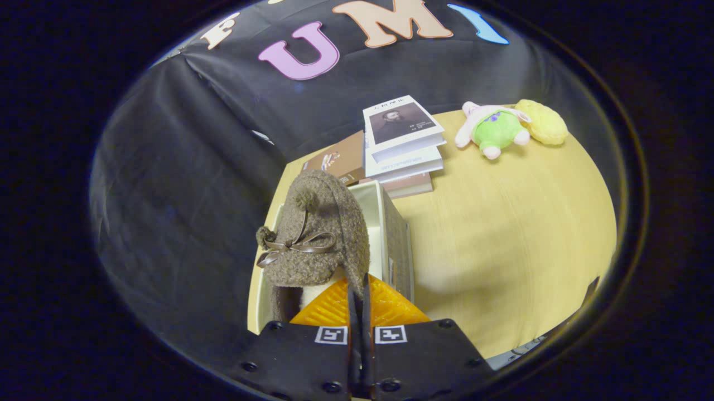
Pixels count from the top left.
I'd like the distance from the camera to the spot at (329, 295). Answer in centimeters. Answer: 10.9 centimeters
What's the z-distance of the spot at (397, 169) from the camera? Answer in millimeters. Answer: 365 millimeters
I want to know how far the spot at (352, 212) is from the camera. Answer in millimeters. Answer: 143 millimeters
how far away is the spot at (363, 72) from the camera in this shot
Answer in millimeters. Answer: 526 millimeters
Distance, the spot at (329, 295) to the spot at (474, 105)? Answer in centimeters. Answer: 62.5 centimeters
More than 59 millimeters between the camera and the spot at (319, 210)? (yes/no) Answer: yes
